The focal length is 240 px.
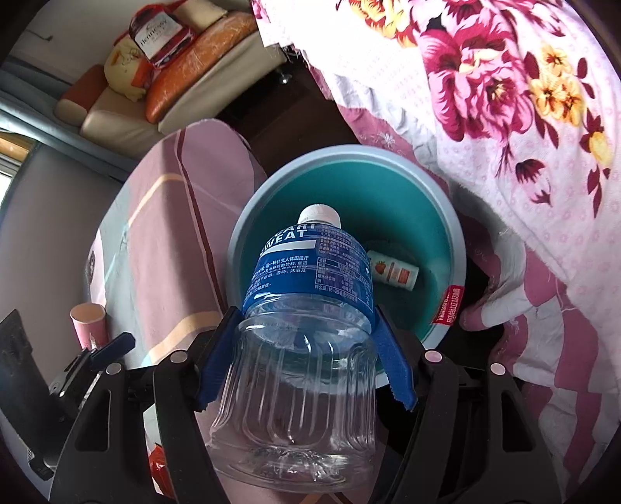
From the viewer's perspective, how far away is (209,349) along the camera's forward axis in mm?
79

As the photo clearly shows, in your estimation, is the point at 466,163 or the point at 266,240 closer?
the point at 466,163

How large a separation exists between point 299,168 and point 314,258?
0.563ft

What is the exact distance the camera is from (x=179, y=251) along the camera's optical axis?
22.6 centimetres

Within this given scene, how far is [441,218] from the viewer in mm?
177

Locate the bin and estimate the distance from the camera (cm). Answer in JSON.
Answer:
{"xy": [349, 151], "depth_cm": 22.4}

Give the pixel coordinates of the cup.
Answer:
(394,271)

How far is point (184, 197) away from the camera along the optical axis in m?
0.278

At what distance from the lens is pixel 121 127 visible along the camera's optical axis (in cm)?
68.5

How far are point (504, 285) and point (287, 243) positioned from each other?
0.836 ft

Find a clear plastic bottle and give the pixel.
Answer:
(310, 271)

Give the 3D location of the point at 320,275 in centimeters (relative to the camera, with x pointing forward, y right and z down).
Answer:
(10.1, 0.6, 1.0)

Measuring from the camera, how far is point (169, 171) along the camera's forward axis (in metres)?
0.288

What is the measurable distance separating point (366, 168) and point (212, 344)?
0.221 m

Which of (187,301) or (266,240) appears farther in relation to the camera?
(266,240)

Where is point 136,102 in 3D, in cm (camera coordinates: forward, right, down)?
(81.3, -87.5, -76.4)

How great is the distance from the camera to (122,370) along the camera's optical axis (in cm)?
6.0

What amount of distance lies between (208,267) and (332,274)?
0.182m

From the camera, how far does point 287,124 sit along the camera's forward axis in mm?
908

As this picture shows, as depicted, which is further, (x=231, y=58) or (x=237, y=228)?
(x=231, y=58)
